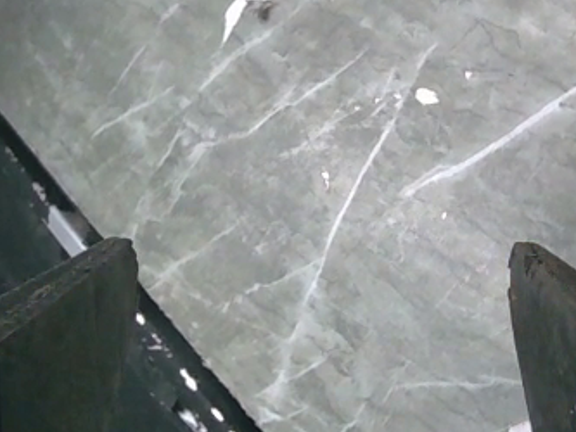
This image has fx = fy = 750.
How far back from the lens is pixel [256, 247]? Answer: The depth is 27.9 centimeters.
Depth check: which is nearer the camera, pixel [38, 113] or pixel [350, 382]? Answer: Pretty sure it's pixel [350, 382].
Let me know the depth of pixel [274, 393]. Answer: About 27.5 centimeters.
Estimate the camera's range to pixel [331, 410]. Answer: 26.1 centimeters from the camera.
